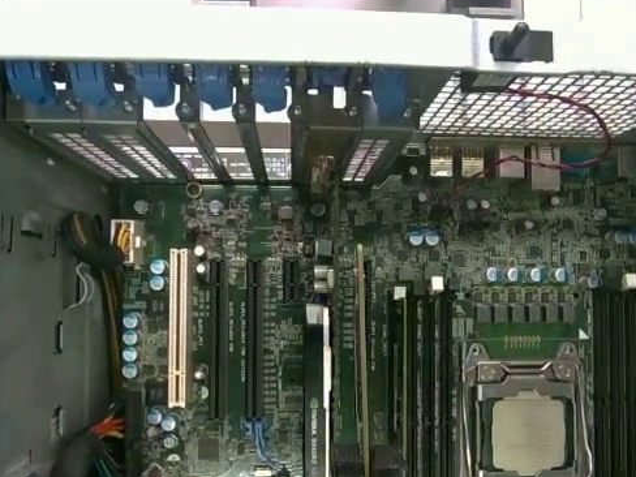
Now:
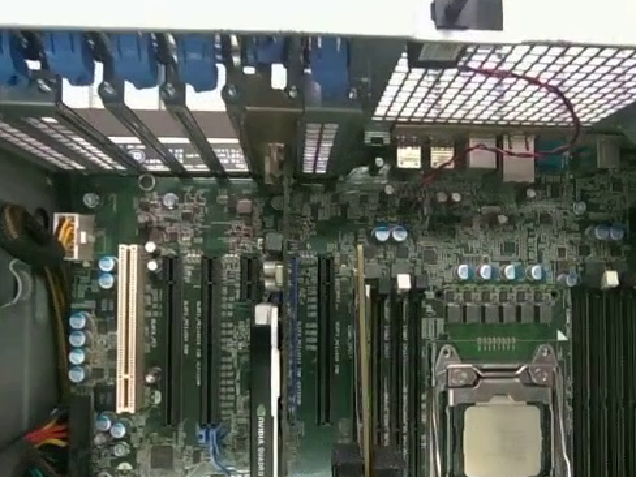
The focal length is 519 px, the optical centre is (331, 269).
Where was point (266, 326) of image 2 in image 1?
[318, 325]
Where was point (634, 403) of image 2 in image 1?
out of view
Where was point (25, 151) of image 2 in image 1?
[90, 163]
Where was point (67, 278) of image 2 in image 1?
[119, 280]
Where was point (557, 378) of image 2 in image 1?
[579, 374]
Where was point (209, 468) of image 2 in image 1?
[253, 459]
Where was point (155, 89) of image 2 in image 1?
[229, 109]
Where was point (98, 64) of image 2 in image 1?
[177, 86]
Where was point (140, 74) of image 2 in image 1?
[218, 97]
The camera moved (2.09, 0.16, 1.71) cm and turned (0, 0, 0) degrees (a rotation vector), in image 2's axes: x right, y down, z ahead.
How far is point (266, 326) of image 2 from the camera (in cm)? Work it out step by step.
Match in image 1: (318, 325)
Lens distortion: small
With the camera's turn undone = (318, 325) rotated by (0, 0, 0) degrees = (318, 325)
Shift in x = 318 − 266 = 52 px
Pixels from centre = 318 − 331 = -13 px
Depth = (focal length × move right − pixels from centre × move ahead) ÷ shift = (519 × 2.09 − (-13) × 1.71) ÷ 52 = (1084.71 − (-22.23)) ÷ 52 = 1106.94 ÷ 52 = 21.3 cm
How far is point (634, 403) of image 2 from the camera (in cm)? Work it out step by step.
Match in image 1: out of view, so can't triangulate
Estimated depth ≈ 28.8 cm
